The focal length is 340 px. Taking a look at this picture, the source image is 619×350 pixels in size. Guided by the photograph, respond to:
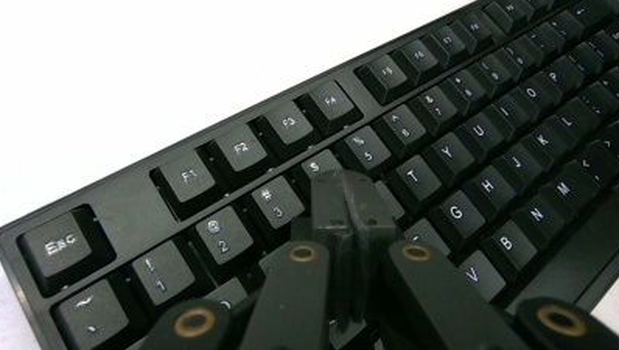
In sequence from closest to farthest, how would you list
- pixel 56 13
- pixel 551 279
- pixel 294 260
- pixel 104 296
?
pixel 294 260
pixel 104 296
pixel 551 279
pixel 56 13

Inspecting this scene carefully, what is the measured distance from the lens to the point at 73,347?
0.086 m

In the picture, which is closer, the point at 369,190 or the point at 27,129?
the point at 369,190

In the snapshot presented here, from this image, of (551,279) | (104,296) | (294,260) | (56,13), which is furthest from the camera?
(56,13)

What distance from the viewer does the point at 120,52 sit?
5.66 inches

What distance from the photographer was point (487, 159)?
133mm

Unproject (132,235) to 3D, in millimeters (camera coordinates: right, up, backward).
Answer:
(-52, -18, -98)

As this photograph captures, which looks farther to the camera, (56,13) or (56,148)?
(56,13)

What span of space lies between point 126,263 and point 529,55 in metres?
0.185

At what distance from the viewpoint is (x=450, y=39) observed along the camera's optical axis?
14.9 cm

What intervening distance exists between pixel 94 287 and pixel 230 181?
4.7 cm

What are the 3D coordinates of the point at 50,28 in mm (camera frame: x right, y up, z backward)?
(-109, 62, -142)

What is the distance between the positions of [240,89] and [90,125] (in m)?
0.059

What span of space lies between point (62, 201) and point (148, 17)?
96 mm

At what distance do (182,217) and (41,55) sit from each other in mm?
99

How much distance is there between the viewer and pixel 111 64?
0.140m

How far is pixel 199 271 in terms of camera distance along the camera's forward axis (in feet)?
0.319

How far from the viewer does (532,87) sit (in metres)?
0.149

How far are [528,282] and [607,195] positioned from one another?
0.059m

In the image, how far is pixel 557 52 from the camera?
165 millimetres

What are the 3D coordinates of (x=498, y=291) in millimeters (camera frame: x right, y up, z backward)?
(62, -38, -110)

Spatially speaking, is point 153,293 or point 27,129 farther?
point 27,129

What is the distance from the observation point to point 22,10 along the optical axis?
143 mm
